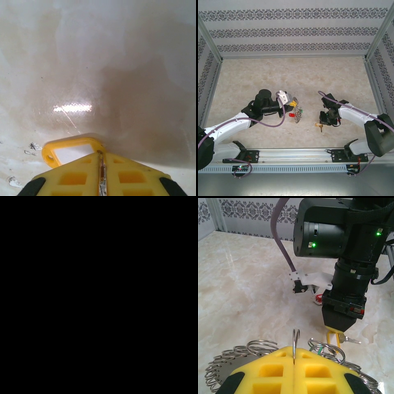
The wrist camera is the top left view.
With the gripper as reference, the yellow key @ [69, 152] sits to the left.
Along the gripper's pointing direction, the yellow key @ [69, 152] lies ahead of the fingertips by 10 mm.
